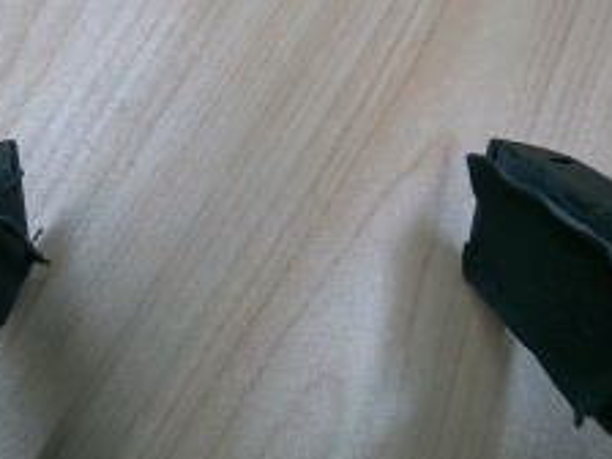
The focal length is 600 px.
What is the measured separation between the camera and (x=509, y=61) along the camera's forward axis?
0.126 m

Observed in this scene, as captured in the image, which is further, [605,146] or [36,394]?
[605,146]

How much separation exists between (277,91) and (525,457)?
74mm

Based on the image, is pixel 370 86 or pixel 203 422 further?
pixel 370 86

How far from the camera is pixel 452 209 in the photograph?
0.365 feet

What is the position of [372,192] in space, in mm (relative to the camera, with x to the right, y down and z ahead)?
(12, -7, 110)

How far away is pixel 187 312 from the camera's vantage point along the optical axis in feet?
0.316

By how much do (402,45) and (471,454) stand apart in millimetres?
77

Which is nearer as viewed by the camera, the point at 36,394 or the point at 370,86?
the point at 36,394

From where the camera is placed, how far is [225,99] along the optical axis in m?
0.113

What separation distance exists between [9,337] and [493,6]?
0.116 meters

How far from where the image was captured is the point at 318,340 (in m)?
0.098

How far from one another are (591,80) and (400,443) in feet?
0.269

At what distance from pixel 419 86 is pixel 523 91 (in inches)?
0.80

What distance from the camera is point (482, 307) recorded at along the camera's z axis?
10.5 centimetres

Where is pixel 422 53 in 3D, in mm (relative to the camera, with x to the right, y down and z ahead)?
(23, -36, 123)

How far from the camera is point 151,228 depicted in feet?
0.330

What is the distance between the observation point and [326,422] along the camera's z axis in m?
0.094

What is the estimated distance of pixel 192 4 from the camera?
0.120 m

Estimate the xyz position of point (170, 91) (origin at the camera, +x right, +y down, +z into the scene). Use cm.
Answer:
(-2.6, -2.7, 11.1)

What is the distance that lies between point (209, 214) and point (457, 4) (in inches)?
2.83
